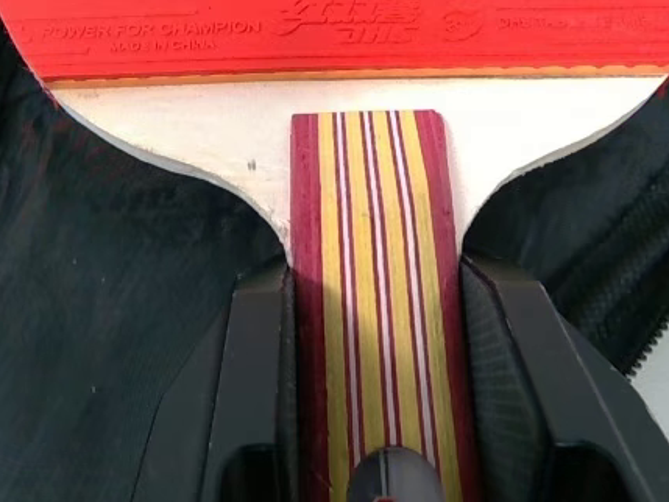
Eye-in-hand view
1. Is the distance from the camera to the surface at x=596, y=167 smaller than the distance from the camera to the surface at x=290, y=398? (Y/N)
N.
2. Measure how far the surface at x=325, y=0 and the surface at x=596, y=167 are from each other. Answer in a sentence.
It's about 0.063 metres.
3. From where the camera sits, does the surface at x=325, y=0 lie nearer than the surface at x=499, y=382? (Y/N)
N.
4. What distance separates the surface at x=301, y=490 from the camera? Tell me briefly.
0.076 metres from the camera.
